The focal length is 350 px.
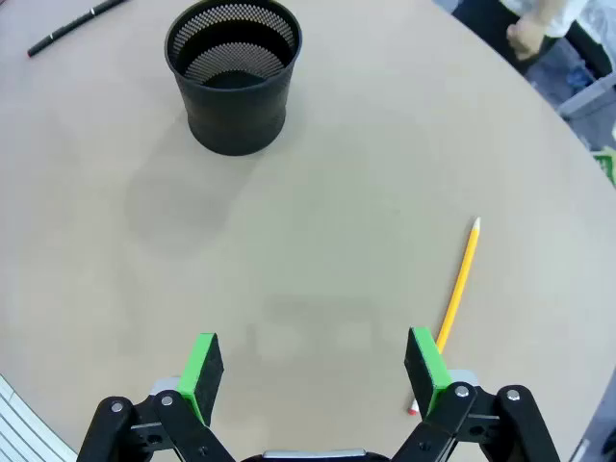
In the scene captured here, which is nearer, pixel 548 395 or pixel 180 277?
pixel 180 277

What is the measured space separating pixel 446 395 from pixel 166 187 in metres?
0.244

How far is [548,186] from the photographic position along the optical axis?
32.2 centimetres

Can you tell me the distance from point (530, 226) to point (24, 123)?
516 mm

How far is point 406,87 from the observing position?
0.309 m

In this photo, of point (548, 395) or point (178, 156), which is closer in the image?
point (178, 156)

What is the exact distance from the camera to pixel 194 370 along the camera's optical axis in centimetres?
10.7

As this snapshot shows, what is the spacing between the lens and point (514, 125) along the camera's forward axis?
1.067 ft

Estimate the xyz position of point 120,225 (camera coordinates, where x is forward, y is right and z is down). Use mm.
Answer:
(250, -148, -10)

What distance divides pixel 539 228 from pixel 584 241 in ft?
0.284

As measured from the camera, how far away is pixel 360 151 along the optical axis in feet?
0.951

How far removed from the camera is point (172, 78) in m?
0.274

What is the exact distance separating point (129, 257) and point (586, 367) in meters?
0.494

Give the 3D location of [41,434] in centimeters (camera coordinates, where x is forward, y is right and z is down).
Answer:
(20.4, -23.0, 17.0)

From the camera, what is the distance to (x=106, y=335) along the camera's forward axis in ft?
0.773

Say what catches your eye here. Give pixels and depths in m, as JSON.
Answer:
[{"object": "yellow pencil", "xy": [459, 283], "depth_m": 0.281}]

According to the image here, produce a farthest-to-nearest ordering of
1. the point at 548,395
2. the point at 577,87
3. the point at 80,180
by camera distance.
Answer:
the point at 577,87, the point at 548,395, the point at 80,180

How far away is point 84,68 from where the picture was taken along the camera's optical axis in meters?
0.262
